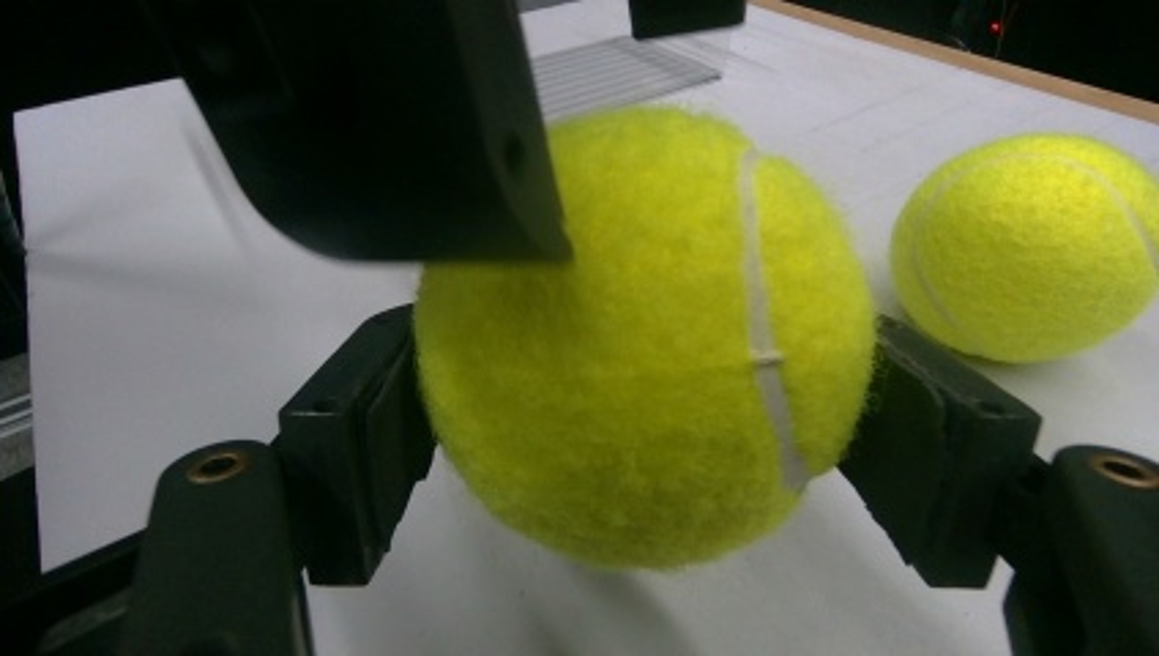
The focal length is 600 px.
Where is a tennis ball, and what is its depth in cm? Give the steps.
Position in the image: (1023, 252)
Opposite edges: (1025, 138), (1025, 359)
Size in the image = 359 - 138 = 221 px
Actual size: about 6.0 cm
Depth = focal length * actual size / size in the image = 600 * 6.0 / 221 = 16.3 cm
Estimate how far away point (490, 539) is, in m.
0.143
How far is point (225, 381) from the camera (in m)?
0.179
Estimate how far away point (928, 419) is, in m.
0.066
